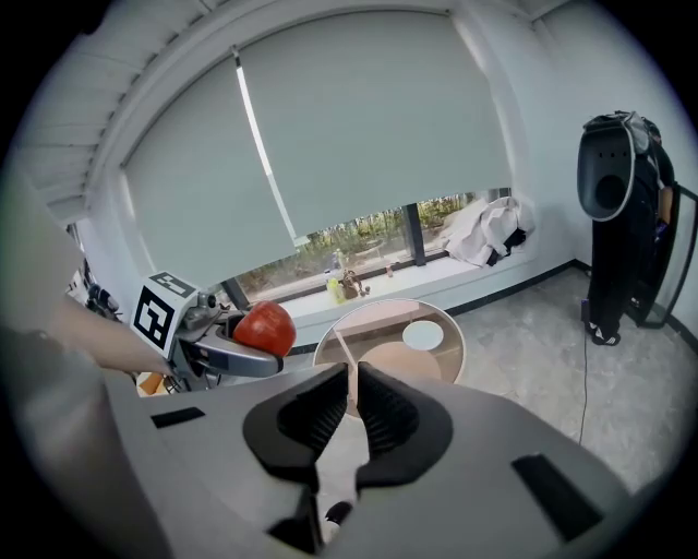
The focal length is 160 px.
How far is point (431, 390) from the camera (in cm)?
6.6
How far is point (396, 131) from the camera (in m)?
0.88
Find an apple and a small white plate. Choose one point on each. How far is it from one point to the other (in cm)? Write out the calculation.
Apple: pixel (265, 328), depth ≈ 16.9 cm
Small white plate: pixel (423, 334), depth ≈ 64.2 cm
Offset across the image ≈ 44.1 cm
Depth offset = 64.2 − 16.9 = 47.3 cm
Total distance = √(offset across the image² + depth offset²) = √(44.1² + 47.3²) = 64.7 cm
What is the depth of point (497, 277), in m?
1.11
